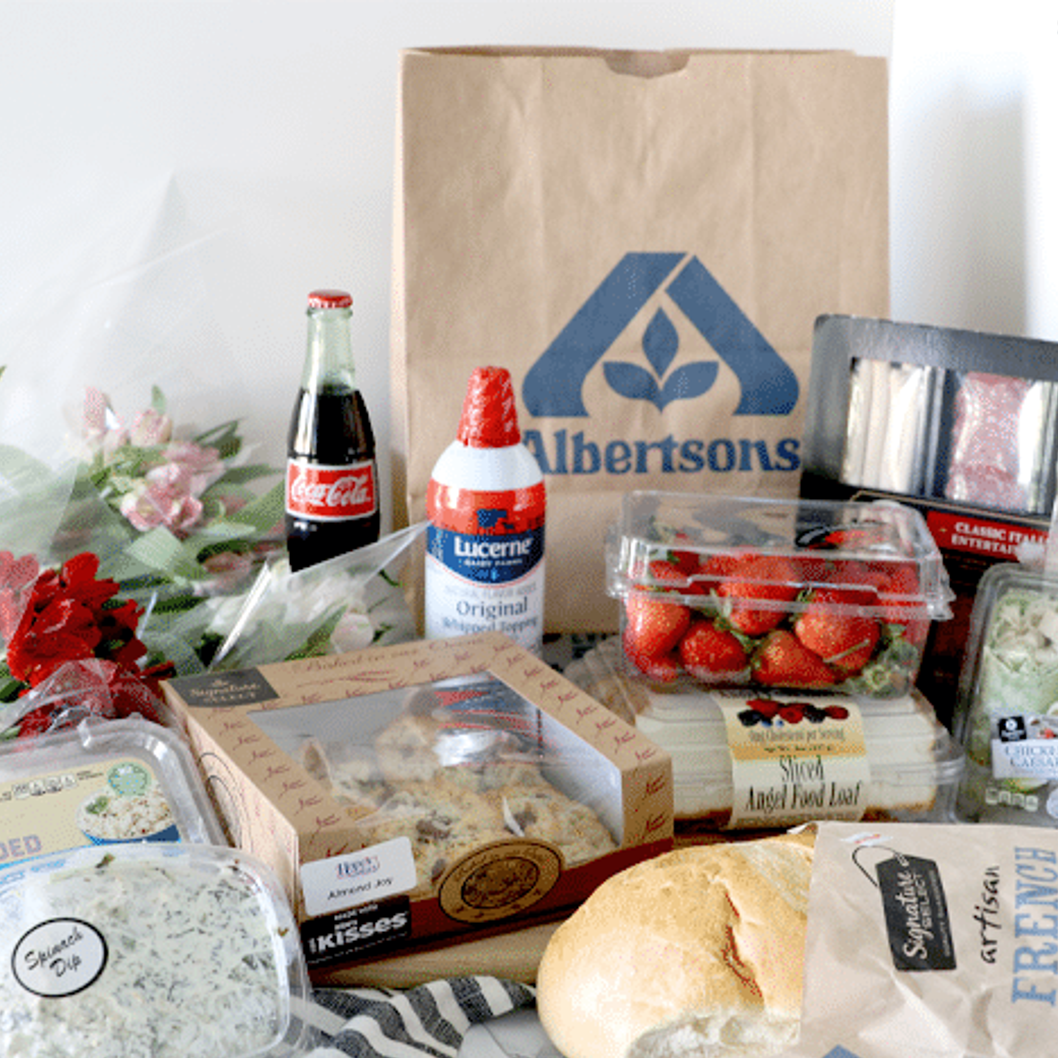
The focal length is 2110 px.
In terms of distance to the camera, which is greater: the brown paper grocery bag at (627, 267) or the clear lid on bakery box at (453, 772)?
=> the brown paper grocery bag
How much extra distance from the camera does the fruit tray container at (774, 591) have compared with the deli container lid at (132, 975) in millimetres?
=> 224 millimetres
distance from camera to the bakery box at (426, 787) in millimetres?
=> 1034 millimetres
Estimate the real-world distance between the clear lid on bakery box at (453, 772) and the deli container lid at (132, 975). (in millimetres)
=> 199 millimetres
Looking at this photo, what's the depth of the spot at (783, 333) in millimetres?
=> 1289 millimetres
Where along the depth axis is the spot at (923, 968), counting from the camera in millimetres?
=> 893 millimetres
Say the depth of the spot at (132, 145). (in millimetres)
=> 1317 millimetres
Say the depth of the spot at (970, 866). (in millimetres)
=> 934 millimetres
